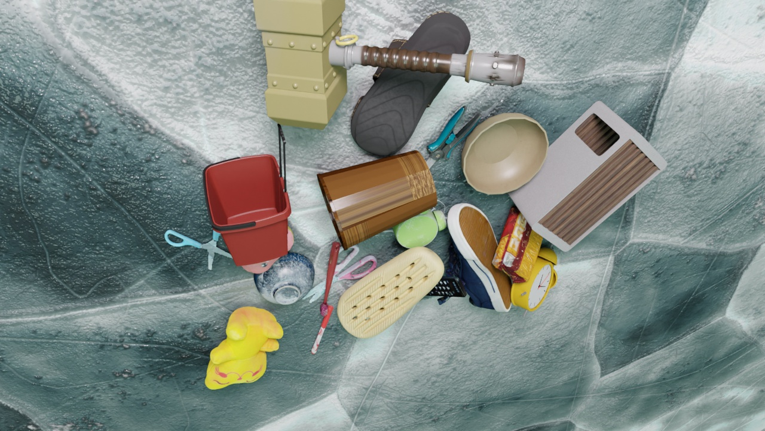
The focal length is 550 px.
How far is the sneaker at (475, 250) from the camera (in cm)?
108.0
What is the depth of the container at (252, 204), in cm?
82.6
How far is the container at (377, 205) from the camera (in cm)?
90.3
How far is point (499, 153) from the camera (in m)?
0.918
